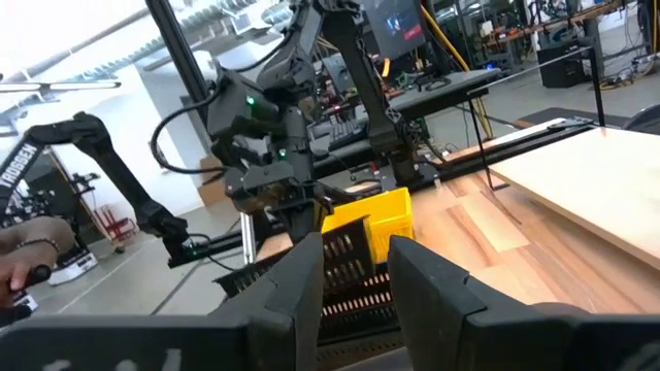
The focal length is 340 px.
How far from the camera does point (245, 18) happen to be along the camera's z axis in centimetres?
450.7

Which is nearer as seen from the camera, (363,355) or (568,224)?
(363,355)

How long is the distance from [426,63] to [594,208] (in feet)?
3.54

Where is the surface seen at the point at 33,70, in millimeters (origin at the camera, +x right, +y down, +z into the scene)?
(-3774, -1510, 4254)

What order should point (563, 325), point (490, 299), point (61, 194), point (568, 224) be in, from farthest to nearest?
point (61, 194), point (568, 224), point (490, 299), point (563, 325)

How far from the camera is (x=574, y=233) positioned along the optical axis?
16.17 inches

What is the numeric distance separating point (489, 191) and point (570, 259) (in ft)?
0.81

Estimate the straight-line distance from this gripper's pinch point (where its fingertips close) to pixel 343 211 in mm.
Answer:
527

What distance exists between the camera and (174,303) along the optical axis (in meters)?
2.62

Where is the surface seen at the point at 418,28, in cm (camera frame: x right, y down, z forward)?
(27.7, -48.6, 101.1)

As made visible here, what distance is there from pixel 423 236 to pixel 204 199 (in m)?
4.97

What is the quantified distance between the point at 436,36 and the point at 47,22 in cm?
474.5

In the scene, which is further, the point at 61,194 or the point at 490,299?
the point at 61,194

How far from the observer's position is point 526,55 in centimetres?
400.3

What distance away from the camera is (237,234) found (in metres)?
0.85

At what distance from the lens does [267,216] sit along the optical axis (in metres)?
0.81

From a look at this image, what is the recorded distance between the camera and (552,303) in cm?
22.7

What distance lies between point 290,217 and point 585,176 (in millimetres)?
392

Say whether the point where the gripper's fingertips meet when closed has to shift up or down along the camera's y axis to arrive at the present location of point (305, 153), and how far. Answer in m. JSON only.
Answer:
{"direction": "up", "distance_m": 0.062}

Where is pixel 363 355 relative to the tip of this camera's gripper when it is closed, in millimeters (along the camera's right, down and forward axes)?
(27, 156, 239)

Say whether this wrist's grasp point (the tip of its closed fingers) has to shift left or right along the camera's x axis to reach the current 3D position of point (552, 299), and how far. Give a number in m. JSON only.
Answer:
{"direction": "right", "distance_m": 0.214}

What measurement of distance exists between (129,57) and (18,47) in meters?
1.13

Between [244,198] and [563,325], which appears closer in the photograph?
[563,325]

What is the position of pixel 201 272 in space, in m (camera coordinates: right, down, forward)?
(-1.140, 0.769, 3.024)

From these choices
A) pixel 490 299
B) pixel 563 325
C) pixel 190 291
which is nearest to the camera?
pixel 563 325

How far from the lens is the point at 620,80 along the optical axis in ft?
11.46

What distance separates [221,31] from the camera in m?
4.49
